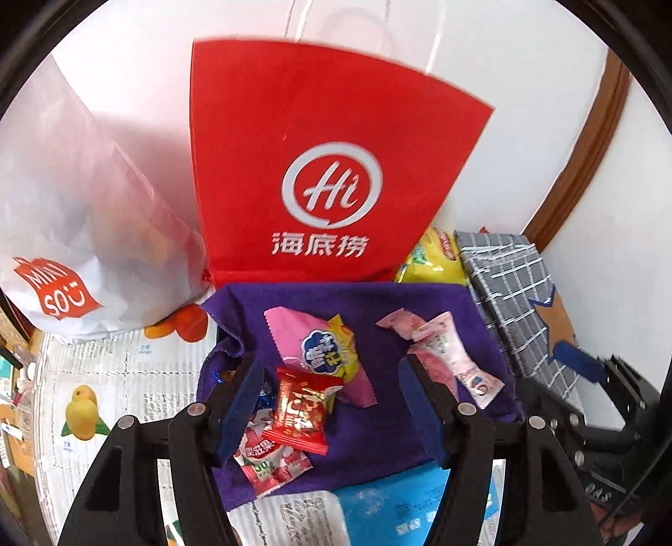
Operator: For this photo, is the spot at pixel <245, 392> or the spot at pixel <346, 193> closer to the camera? Reply in plain English.
Robot: Closer: the spot at pixel <245, 392>
Operator: depth of the spot at pixel <513, 413>
Reply in plain English.
Robot: Roughly 9.2 inches from the viewpoint.
Operator: What's the camera's distance to the spot at pixel <294, 259>? Reply in plain English.
Robot: The camera is 10.4 inches from the spot at pixel <294, 259>.
